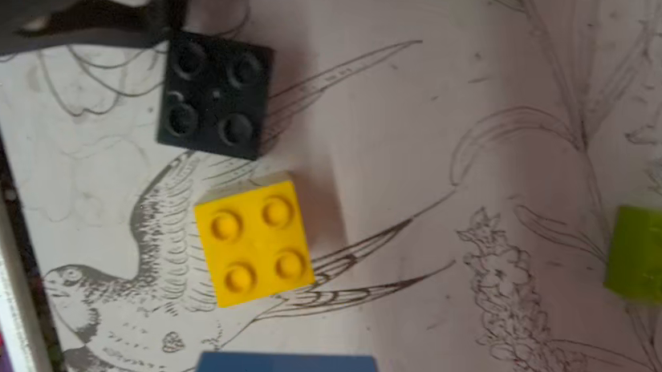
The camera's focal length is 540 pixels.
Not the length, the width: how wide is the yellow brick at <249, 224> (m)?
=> I'd estimate 0.031m.
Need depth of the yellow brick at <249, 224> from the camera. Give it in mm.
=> It's roughly 167mm from the lens.
